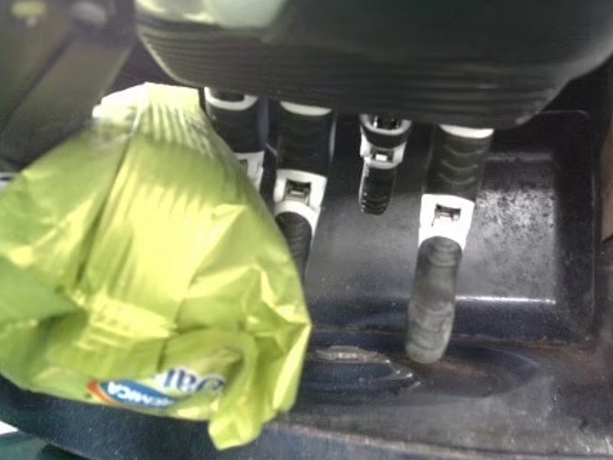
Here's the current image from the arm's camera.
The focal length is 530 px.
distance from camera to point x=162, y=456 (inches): 7.6
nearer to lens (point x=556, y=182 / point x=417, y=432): point x=417, y=432
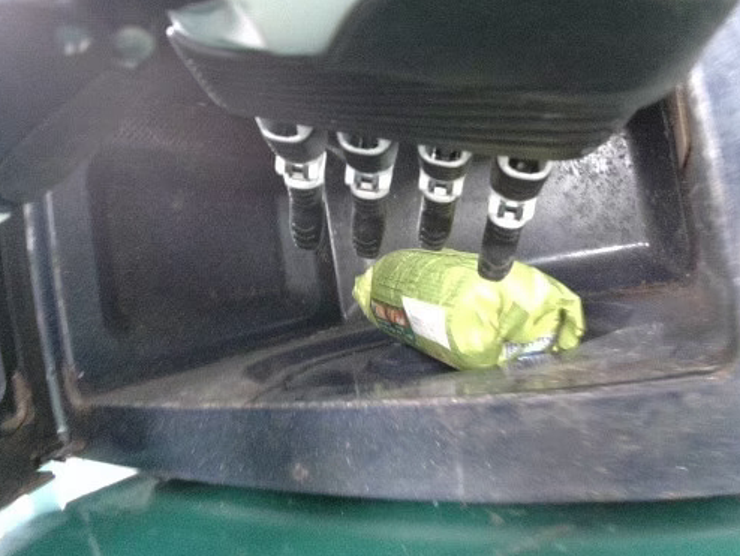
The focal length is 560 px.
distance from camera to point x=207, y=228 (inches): 15.5
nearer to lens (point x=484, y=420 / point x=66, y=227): point x=484, y=420
